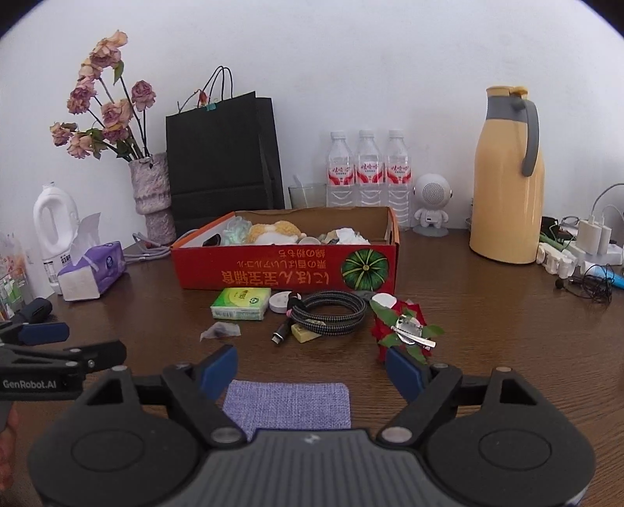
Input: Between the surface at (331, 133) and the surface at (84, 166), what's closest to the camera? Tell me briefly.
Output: The surface at (331, 133), by the look of it.
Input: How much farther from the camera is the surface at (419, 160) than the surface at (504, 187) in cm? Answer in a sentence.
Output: That's about 19.9 cm.
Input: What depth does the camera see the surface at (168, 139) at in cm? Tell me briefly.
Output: Somewhere near 55.6 cm.
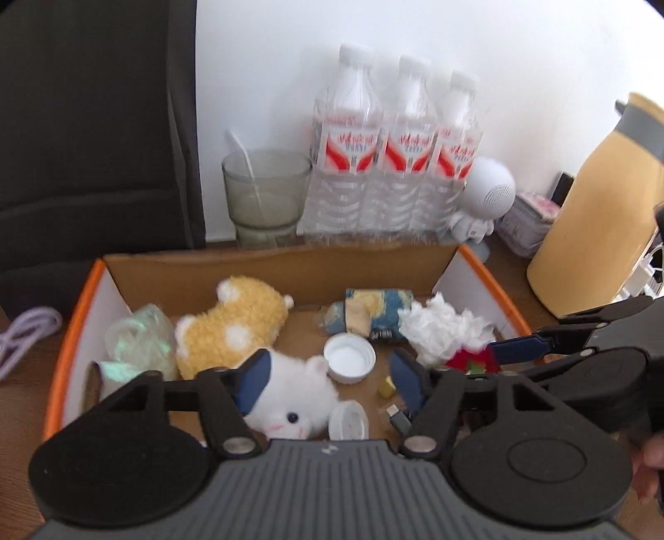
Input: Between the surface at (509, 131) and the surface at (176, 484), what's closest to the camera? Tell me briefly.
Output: The surface at (176, 484), by the look of it.
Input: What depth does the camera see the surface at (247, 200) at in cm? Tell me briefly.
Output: Somewhere near 26.2 cm.
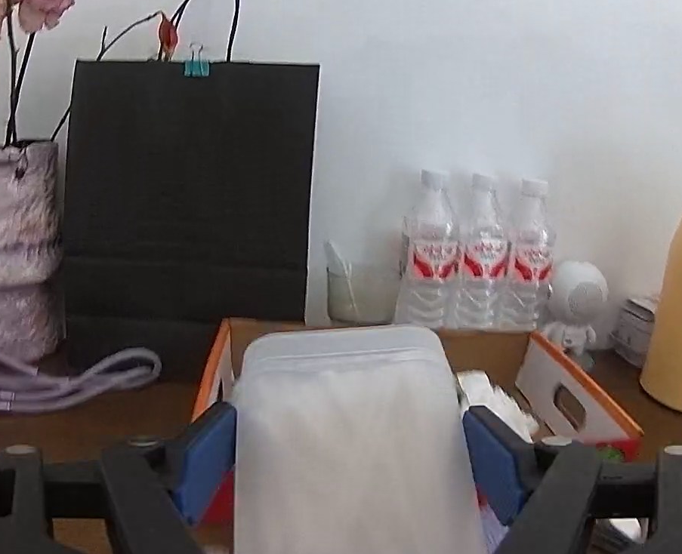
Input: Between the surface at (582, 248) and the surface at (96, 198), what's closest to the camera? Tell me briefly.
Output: The surface at (96, 198), by the look of it.
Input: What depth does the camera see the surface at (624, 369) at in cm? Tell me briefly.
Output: Somewhere near 66.1 cm.
